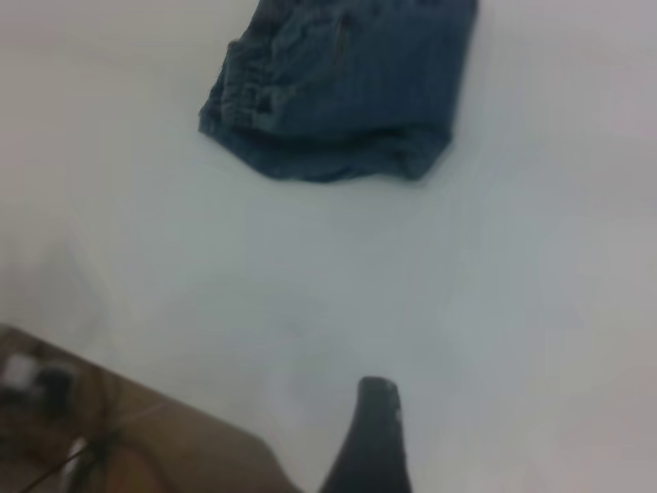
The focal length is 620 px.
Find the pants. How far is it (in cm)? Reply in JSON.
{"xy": [338, 91], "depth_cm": 59.4}
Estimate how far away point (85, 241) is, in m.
0.672
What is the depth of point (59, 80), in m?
0.755
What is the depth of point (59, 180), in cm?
70.8
